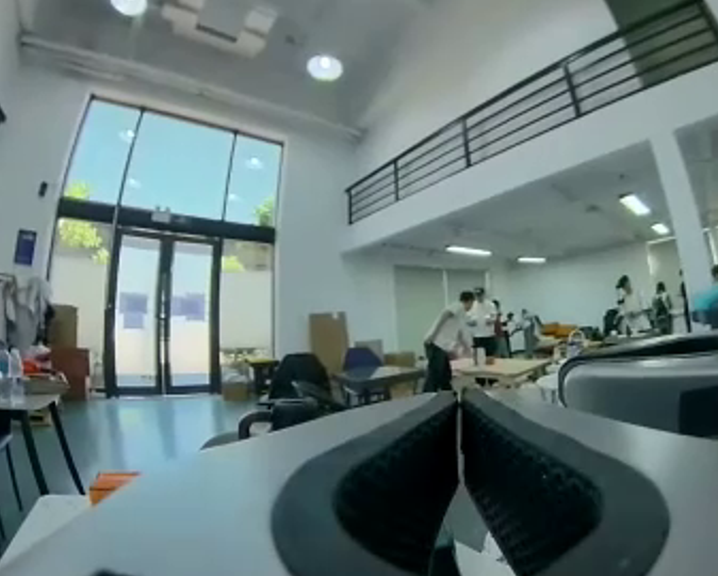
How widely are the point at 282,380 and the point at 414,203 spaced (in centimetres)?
266.7

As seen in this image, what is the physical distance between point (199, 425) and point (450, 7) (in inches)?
247.69

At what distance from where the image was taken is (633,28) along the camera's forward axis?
5.609 feet

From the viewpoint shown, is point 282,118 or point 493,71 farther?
point 282,118

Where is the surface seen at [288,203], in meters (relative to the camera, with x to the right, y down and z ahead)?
(-1.182, -1.343, 5.286)

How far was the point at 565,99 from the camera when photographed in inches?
97.75

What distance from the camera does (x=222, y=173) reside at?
194.53 inches

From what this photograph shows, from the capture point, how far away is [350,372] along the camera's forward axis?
3077mm

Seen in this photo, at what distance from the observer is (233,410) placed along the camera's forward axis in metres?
4.104

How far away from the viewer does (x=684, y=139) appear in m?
1.646

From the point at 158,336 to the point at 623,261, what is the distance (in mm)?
7965

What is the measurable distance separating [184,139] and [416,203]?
147.07 inches

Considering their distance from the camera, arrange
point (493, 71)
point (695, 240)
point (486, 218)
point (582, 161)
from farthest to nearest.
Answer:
1. point (486, 218)
2. point (493, 71)
3. point (582, 161)
4. point (695, 240)

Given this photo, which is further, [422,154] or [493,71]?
[422,154]

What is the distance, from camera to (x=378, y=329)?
19.320 ft

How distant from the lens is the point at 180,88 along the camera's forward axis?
4.287 metres

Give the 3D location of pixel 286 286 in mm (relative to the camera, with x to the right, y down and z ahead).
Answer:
(-1132, -6, 5213)

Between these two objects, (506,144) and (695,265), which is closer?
(695,265)

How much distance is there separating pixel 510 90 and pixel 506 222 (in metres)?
1.926

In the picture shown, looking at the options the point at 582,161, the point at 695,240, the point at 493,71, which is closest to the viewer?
the point at 695,240

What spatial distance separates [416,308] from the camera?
20.312ft

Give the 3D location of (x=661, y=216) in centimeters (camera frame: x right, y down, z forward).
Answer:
(500.8, -105.0, 379.1)

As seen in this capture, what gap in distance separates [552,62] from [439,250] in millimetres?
3975
